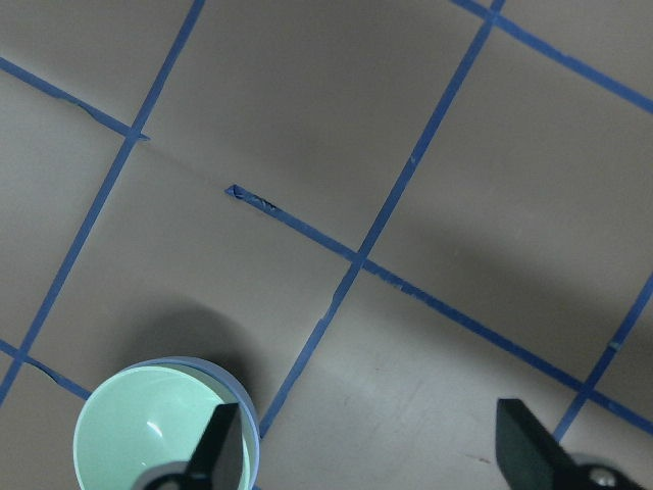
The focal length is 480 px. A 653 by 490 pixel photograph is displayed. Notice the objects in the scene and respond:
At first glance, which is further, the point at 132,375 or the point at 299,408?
the point at 299,408

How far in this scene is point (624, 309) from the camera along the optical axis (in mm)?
452

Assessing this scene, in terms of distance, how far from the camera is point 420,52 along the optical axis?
16.82 inches

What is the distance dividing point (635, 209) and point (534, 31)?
0.615 feet

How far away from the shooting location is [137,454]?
445mm

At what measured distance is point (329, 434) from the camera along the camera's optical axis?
0.477m

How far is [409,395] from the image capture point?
0.469 metres

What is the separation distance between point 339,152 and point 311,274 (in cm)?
11.7

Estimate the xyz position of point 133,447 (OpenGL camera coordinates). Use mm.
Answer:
(-187, -190, -443)

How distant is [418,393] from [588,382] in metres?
0.162

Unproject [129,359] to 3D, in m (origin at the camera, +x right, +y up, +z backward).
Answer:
(-0.205, -0.116, -0.475)

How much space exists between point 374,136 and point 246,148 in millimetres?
119

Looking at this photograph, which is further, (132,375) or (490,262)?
(490,262)

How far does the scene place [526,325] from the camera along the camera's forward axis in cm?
45.7

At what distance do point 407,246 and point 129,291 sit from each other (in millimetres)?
273

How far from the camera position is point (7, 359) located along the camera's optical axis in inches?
18.77

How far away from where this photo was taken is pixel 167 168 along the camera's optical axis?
17.64 inches

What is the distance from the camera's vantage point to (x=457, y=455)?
18.68 inches

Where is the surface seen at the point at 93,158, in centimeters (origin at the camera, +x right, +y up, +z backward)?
(-22.7, 8.0, -44.7)

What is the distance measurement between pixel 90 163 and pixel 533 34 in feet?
1.380
